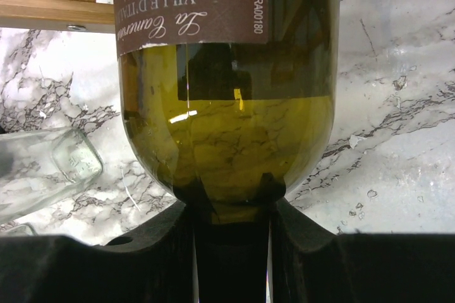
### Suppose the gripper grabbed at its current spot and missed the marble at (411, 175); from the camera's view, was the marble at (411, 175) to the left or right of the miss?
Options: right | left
right

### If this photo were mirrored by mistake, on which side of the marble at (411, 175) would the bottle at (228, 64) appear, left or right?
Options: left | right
right

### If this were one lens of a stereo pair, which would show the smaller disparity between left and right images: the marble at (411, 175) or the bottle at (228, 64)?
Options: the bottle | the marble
the marble

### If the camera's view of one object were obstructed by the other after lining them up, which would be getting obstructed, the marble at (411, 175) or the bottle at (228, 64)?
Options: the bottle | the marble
the marble

